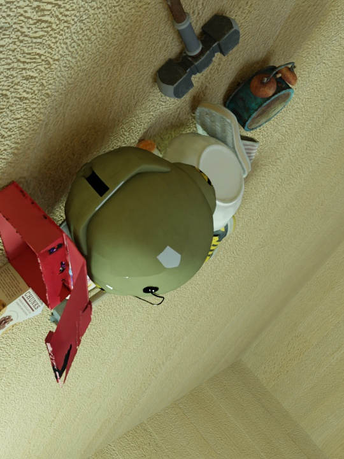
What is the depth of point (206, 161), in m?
1.02
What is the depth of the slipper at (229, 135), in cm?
112.9
